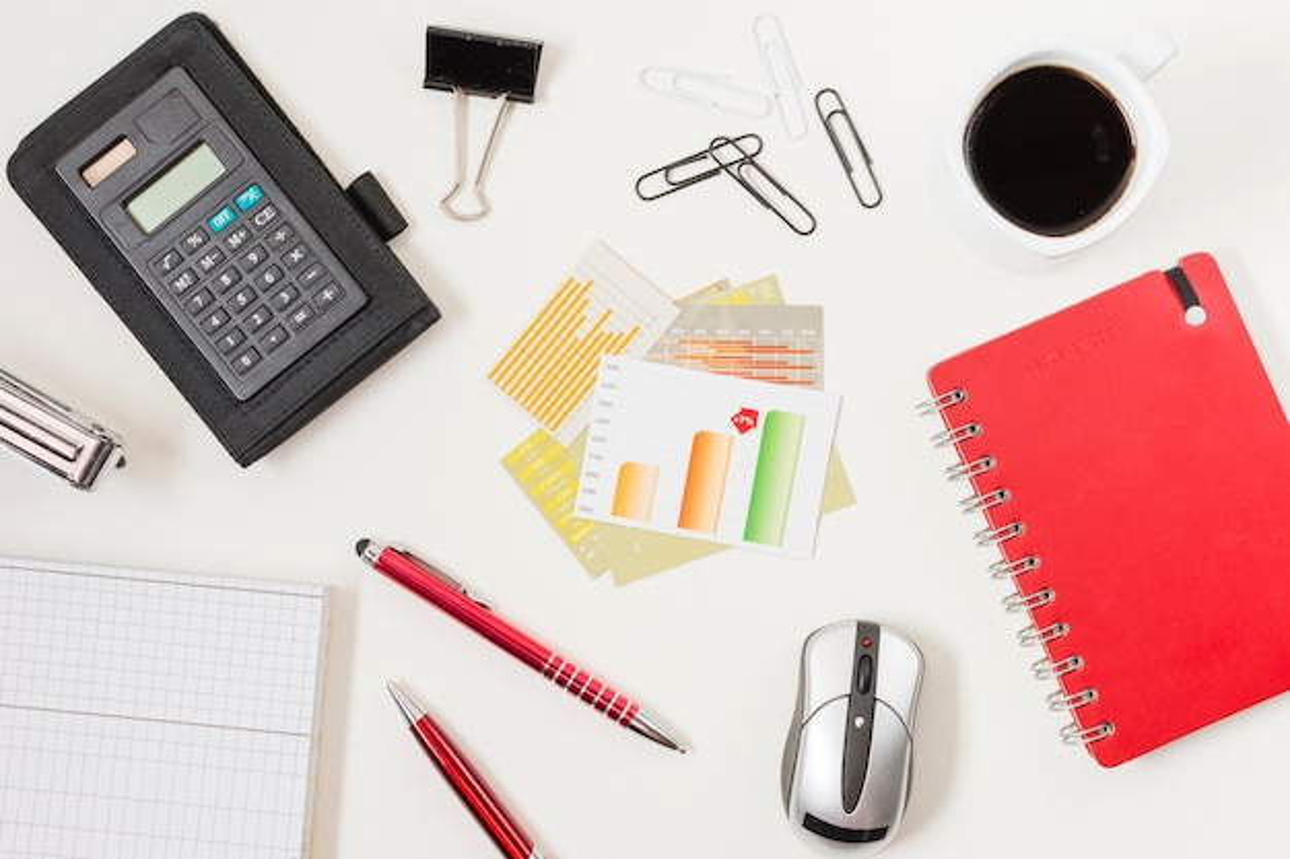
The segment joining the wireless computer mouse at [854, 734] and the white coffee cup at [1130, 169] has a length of 8.6 inches.
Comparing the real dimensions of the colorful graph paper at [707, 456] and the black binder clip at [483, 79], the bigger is the colorful graph paper.
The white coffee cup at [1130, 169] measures 2.7 inches across.
